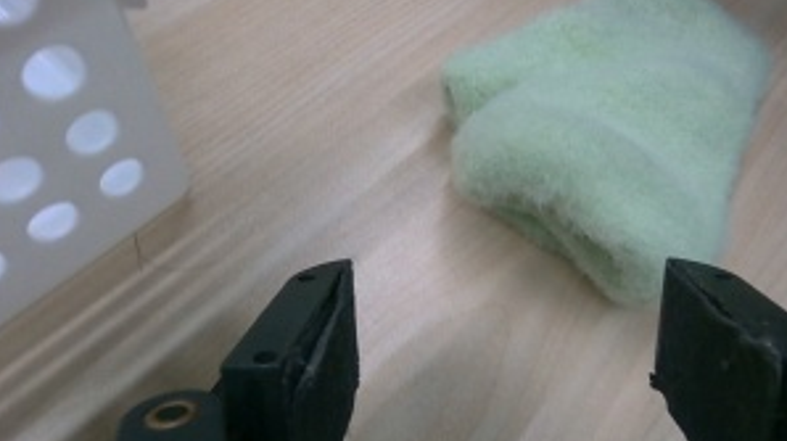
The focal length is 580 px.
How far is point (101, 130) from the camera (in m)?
0.105
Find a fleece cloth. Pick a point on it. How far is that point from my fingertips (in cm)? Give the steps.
Where the fingertips would meet: at (513, 297), depth ≈ 11.4 cm
Fleece cloth: at (603, 101), depth ≈ 13.7 cm
Forward = object depth − fingertip depth = 13.7 − 11.4 = 2.3 cm
Right of the fingertips ≈ 2.4 cm
Down from the fingertips ≈ -4.5 cm
Distance = √(forward² + right² + down²) = √(2.3² + 2.4² + (-4.5)²) = 5.6 cm
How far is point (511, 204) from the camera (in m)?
0.138
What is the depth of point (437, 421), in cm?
12.7
